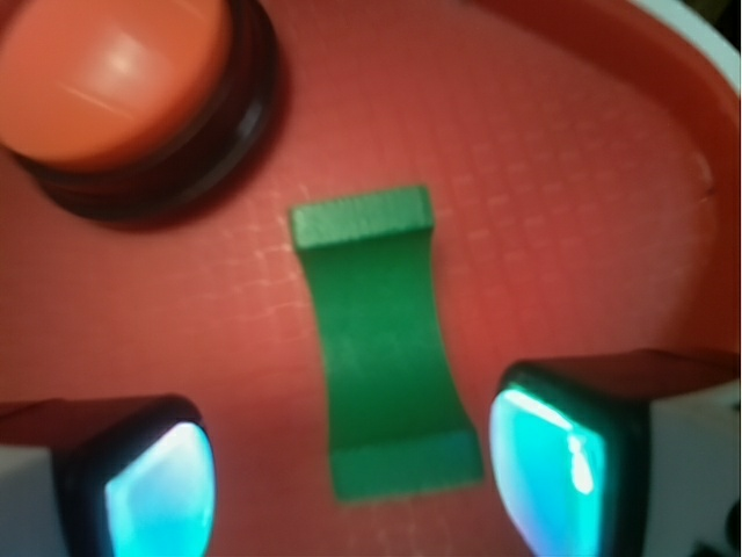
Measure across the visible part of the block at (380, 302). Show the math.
Physical size ≈ 6.1 cm
Endpoints: (363, 194), (410, 493)
Size in the image = sqrt((410 - 363)^2 + (493 - 194)^2) = 303 px
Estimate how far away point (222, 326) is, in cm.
11.0
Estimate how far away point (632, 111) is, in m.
0.109
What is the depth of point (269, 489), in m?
0.104
